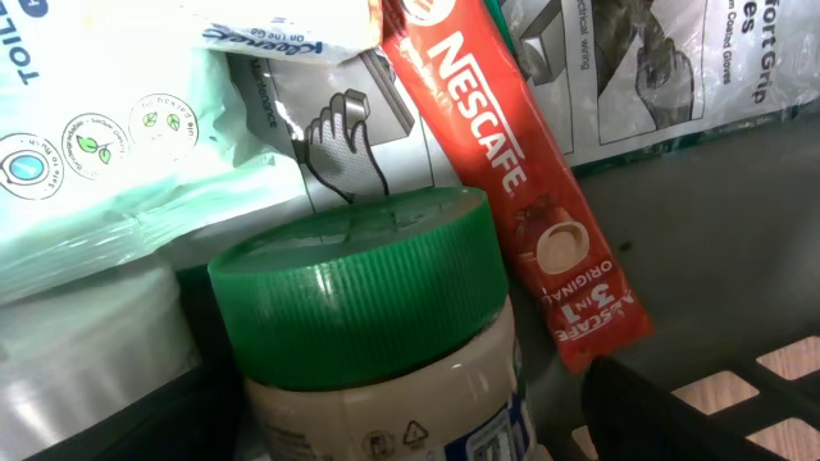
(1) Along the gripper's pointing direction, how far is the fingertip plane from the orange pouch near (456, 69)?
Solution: around 4.8 cm
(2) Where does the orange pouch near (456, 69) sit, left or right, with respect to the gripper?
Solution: right
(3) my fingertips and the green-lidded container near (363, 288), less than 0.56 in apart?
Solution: nope
